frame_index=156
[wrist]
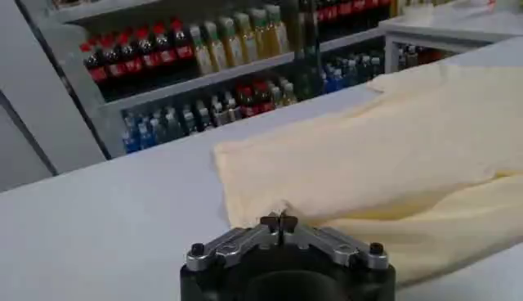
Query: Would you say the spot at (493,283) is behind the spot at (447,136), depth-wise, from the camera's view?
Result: No
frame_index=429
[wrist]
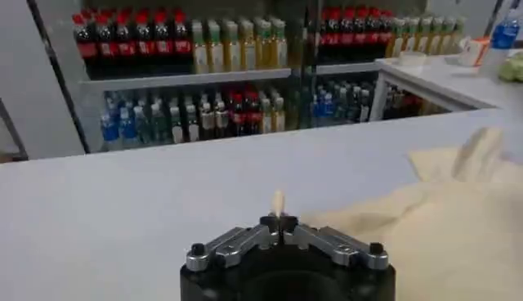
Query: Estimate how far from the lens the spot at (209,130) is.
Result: Approximately 51.2 inches
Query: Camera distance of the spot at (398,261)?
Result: Approximately 11.5 inches
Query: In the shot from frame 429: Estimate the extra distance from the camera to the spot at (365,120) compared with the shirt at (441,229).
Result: Approximately 44.4 inches
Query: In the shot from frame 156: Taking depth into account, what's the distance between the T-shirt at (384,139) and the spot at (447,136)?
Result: Approximately 3.0 inches
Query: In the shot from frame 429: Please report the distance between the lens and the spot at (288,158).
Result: Approximately 18.5 inches
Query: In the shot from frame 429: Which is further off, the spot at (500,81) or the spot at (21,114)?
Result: The spot at (21,114)
